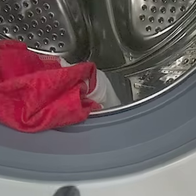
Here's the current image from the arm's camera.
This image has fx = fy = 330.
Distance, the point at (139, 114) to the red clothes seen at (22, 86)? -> 3.8 in.
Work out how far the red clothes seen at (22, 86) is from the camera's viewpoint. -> 11.0 in.
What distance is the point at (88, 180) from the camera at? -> 10.5 in.
